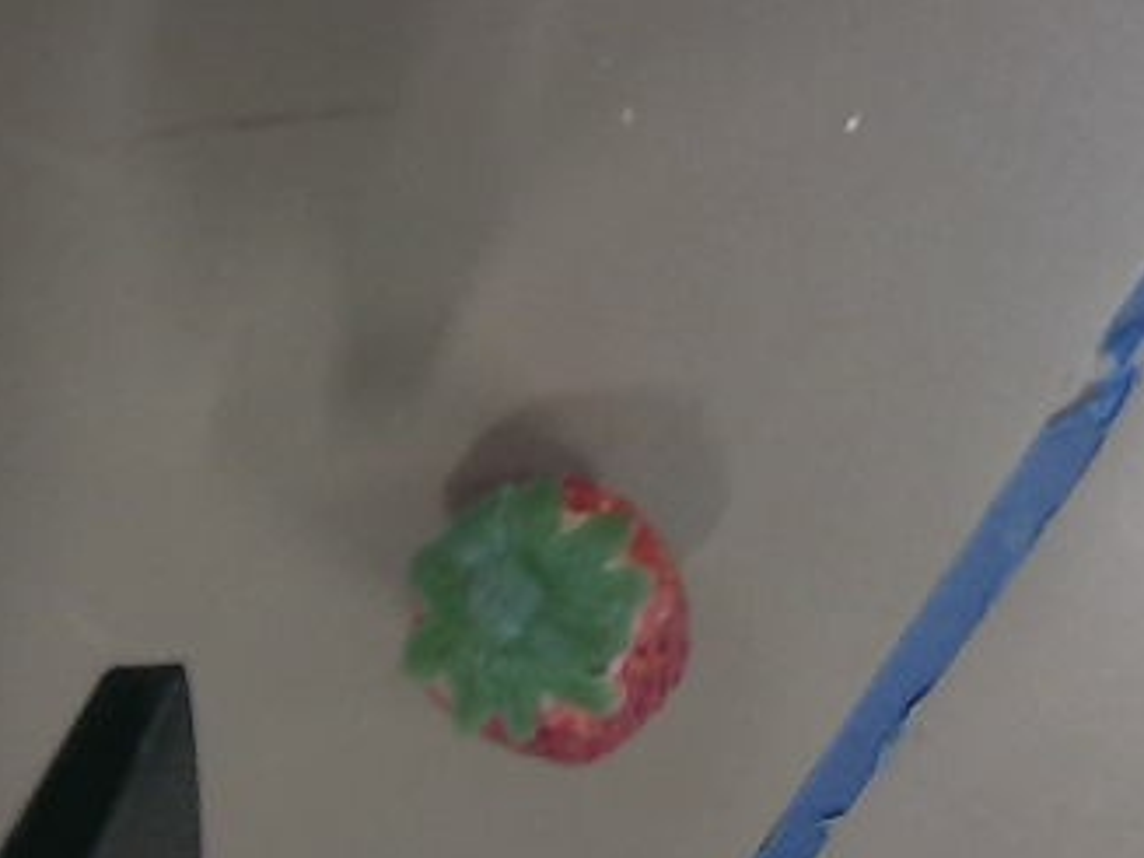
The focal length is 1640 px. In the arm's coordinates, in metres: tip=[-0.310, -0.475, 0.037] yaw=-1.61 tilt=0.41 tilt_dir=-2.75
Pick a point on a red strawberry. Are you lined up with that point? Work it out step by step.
Red strawberry: at (554, 618)
Going straight down, the gripper lands at: (636, 555)
Gap right in the picture ≈ -0.010 m
Gap up in the picture ≈ -0.003 m
Picture right, in the arm's axes = (cos(yaw), sin(yaw)) = (cos(-1.61), sin(-1.61)) = (-0.039, -0.999)
Picture up, in the arm's axes = (-sin(yaw), cos(yaw)) = (0.999, -0.039)
Move = gap right × picture right + gap up × picture up = -0.010 × (-0.039, -0.999) + (-0.003) × (0.999, -0.039) = (-0.003, 0.010) m
New position = tip + move = (-0.310, -0.475) + (-0.003, 0.010) = (-0.313, -0.465) m
Length of the move = √((-0.003)² + 0.010²) = 0.010 m
Lined up (within 0.02 m)? 0.010 < 0.02, so yes
